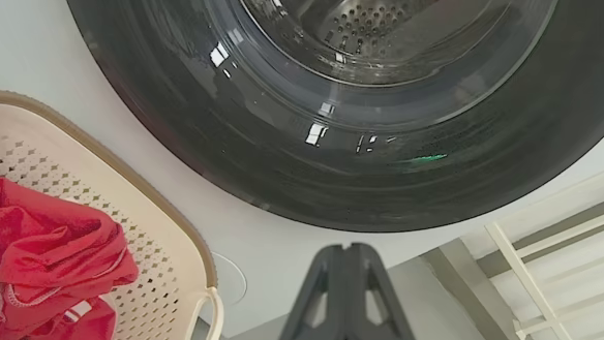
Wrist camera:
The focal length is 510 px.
1. How far is the spot at x=555, y=314 beyond the spot at x=182, y=289 as seen from the camera?
Roughly 134.2 cm.
2. Straight-line distance, the spot at x=217, y=176 to the spot at x=161, y=93?
Roughly 9.3 cm.
3. Tell me the distance from the viewpoint to the spot at x=192, y=82.
Roughly 47.2 cm.
4. Depth of the spot at x=217, y=176 from the viewer?
Roughly 51.2 cm.
5. Give me the range from the camera to the spot at x=334, y=113.
Roughly 52.6 cm.
6. Depth to the spot at x=161, y=93, please.
Roughly 47.8 cm.
7. What depth does the camera see the spot at x=209, y=173 at?
Roughly 51.2 cm.
